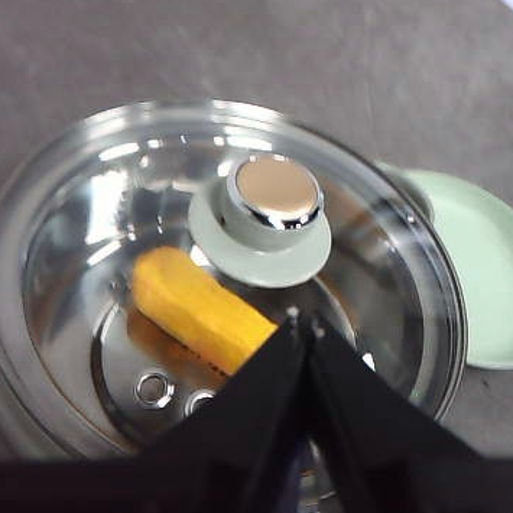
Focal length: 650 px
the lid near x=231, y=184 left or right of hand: Left
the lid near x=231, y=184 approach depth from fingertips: 0.158 metres
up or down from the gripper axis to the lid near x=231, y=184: Down
